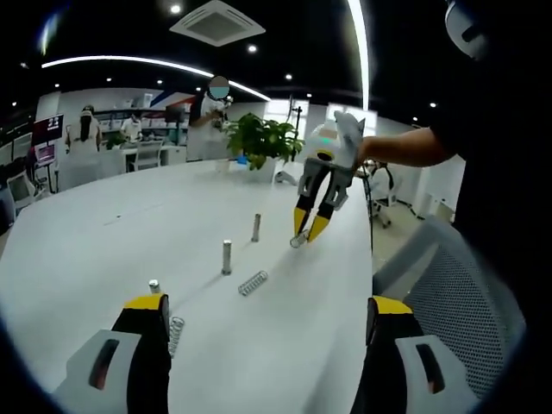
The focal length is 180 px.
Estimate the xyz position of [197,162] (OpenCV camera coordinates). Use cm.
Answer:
(-55.5, -37.8, 124.3)

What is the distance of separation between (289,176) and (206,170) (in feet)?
1.582

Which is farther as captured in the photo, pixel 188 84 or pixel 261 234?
pixel 188 84

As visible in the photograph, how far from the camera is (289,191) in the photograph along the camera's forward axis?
30.87 inches

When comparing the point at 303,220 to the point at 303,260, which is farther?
the point at 303,260

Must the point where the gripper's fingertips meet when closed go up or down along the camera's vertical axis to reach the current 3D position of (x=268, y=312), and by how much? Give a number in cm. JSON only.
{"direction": "down", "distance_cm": 6.9}

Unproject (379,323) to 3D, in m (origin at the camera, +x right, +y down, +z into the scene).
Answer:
(0.056, 0.057, 0.070)

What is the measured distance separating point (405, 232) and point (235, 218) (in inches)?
131.15

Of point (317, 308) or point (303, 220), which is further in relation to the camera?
point (303, 220)

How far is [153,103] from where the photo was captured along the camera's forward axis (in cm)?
350.1

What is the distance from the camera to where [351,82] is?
10.616ft

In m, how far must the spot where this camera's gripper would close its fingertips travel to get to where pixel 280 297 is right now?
0.137

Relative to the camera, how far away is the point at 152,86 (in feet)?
10.497

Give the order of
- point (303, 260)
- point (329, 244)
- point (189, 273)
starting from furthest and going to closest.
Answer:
point (329, 244) → point (303, 260) → point (189, 273)

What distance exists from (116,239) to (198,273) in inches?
8.47

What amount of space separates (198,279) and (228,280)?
0.046 meters

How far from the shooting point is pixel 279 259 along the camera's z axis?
32.5 centimetres

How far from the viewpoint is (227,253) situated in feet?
0.833

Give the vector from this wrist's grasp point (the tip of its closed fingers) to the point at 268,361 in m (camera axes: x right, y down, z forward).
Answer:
(-0.008, 0.097, 0.030)

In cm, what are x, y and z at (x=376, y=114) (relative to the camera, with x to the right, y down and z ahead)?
(285.8, -273.2, 389.2)

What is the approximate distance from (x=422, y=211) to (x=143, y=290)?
195.84 inches

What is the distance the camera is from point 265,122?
0.802 metres

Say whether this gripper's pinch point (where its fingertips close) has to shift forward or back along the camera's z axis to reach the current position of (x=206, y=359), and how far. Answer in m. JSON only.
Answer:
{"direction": "forward", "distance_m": 0.019}

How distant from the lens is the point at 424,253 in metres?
0.227

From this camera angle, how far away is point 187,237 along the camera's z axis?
13.51 inches

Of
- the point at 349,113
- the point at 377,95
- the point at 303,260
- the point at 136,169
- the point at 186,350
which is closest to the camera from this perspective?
the point at 186,350

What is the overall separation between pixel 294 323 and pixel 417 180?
18.035 feet
